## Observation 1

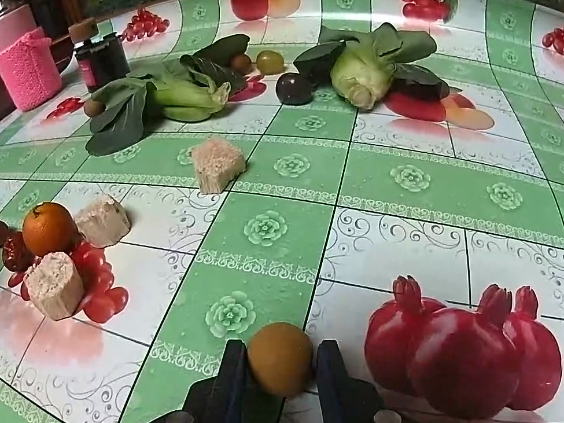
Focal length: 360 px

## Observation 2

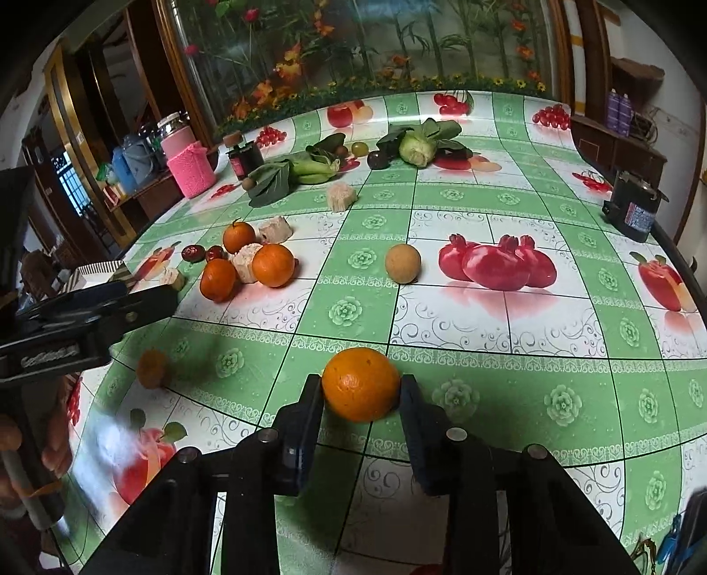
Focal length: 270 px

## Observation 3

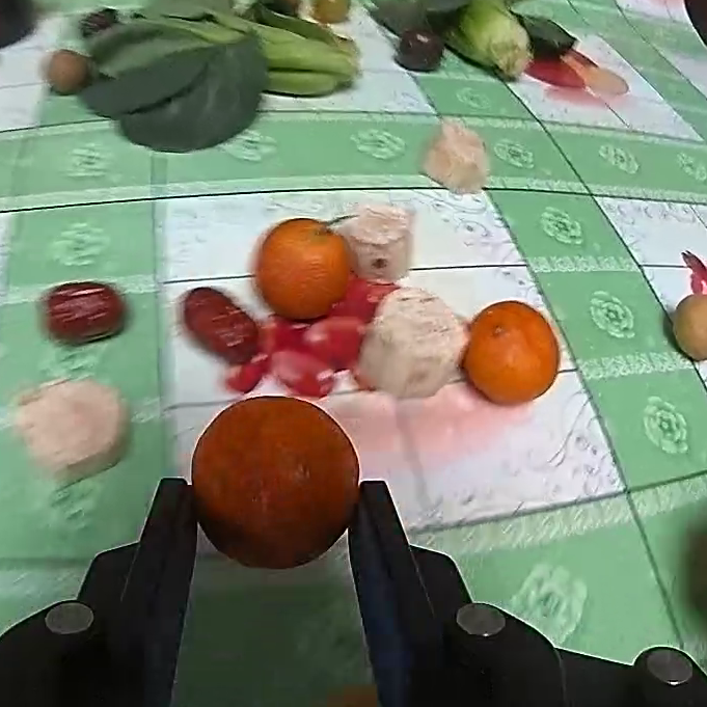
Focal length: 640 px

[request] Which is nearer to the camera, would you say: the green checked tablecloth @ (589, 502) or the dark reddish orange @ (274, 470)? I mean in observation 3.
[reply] The dark reddish orange.
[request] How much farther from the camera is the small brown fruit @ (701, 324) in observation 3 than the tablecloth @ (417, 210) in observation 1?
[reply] 2.6 cm.
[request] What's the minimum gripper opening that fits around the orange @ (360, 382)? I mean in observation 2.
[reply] 3.3 cm.
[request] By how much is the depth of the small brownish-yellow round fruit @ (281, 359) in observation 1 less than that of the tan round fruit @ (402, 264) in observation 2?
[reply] 4.9 cm.
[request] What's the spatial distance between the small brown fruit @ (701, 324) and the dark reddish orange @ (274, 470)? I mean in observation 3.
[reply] 18.3 cm.
